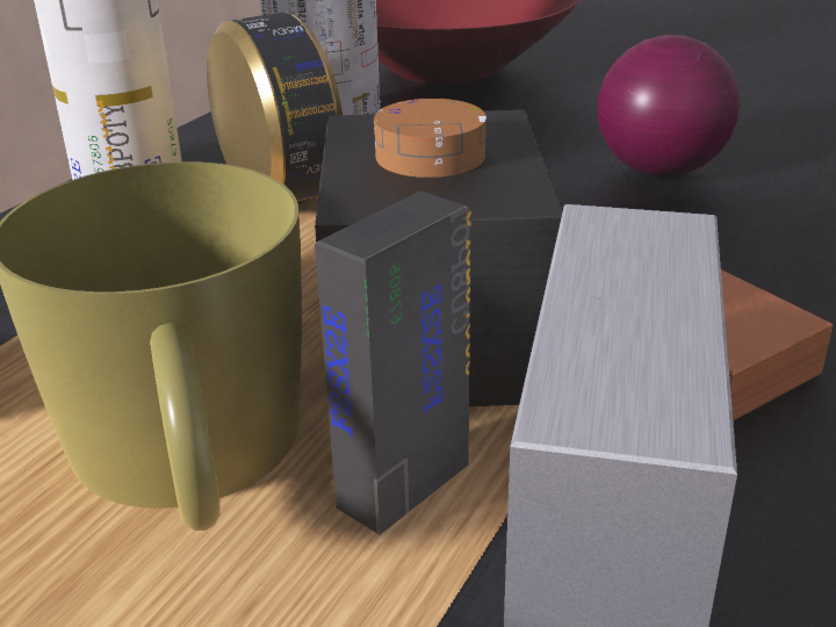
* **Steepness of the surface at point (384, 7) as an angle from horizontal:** 43 deg
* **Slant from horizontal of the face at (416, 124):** 0 deg
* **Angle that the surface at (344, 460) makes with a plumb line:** 0 deg
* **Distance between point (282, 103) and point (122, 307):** 19 cm
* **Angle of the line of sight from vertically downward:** 59 deg
